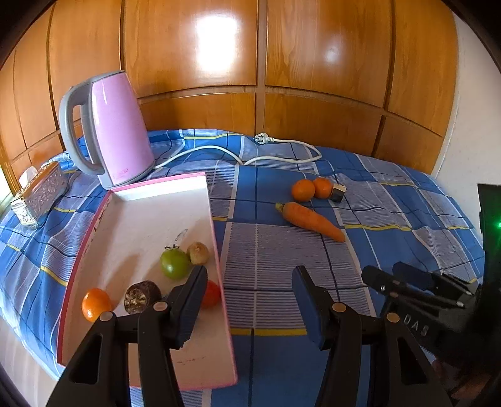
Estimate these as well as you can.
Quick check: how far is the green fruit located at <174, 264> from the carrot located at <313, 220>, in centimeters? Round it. 18
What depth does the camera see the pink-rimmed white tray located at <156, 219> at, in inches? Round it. 10
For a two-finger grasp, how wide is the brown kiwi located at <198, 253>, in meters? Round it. 0.02
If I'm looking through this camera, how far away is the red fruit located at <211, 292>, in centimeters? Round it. 16
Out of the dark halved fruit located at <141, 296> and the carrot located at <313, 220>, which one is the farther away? carrot
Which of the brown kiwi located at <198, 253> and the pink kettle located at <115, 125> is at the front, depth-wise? brown kiwi
